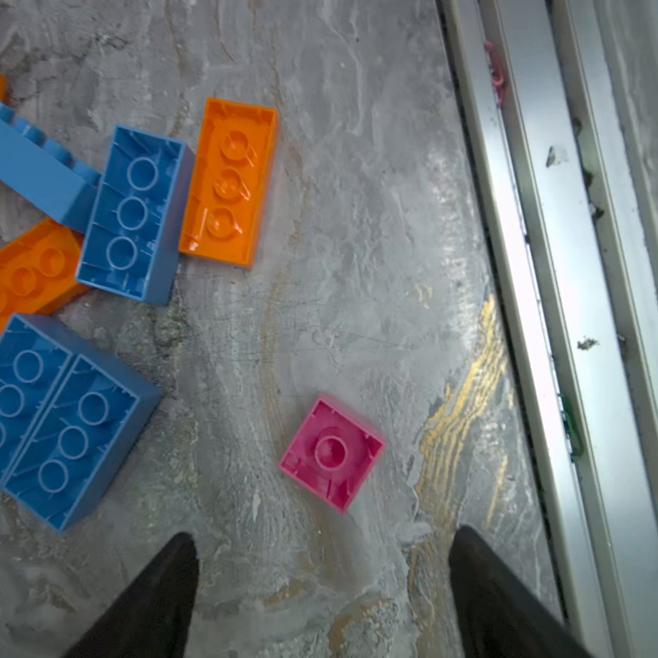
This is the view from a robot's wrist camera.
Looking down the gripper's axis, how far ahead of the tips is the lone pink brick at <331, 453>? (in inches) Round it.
2 in
